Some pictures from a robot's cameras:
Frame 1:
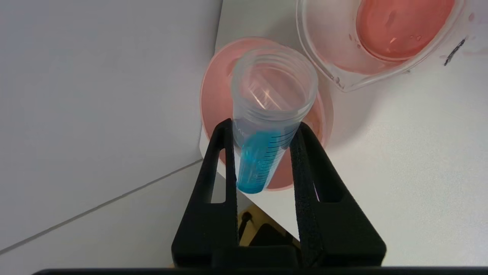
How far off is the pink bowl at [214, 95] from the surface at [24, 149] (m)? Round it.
0.19 m
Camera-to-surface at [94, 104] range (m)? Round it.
0.26 m
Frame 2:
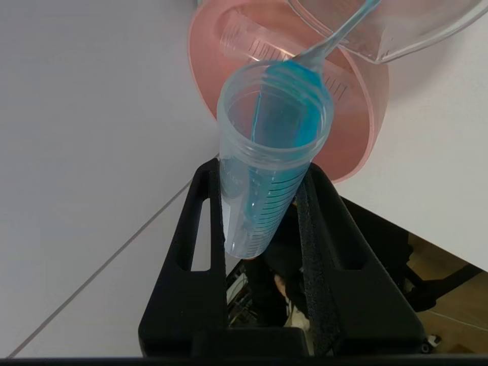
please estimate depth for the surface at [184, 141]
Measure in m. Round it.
0.39 m
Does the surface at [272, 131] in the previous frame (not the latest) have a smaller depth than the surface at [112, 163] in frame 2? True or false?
True
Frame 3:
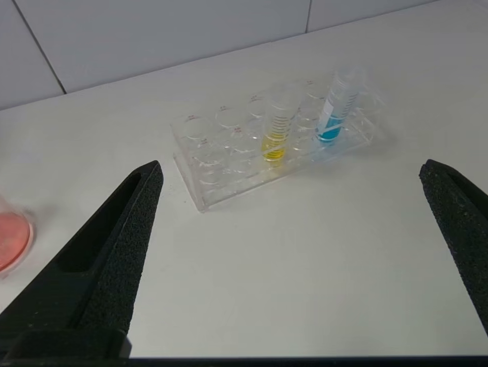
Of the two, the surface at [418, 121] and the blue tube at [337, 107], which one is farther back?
The surface at [418, 121]
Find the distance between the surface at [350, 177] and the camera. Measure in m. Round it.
0.40 m
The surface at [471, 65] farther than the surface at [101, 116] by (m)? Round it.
0.08 m
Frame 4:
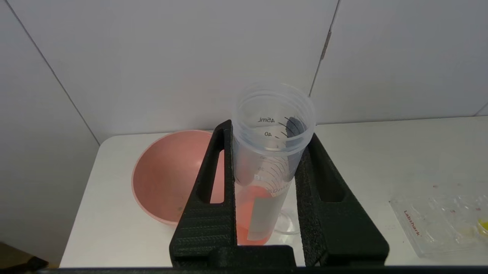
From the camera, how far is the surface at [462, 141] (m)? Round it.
0.49 m
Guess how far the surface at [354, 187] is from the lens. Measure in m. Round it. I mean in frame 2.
0.36 m
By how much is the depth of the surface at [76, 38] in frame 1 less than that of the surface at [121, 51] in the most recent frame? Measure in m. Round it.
0.12 m
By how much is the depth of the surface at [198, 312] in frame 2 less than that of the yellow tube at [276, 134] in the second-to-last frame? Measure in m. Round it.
0.27 m
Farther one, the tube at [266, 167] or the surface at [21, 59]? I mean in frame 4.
The surface at [21, 59]
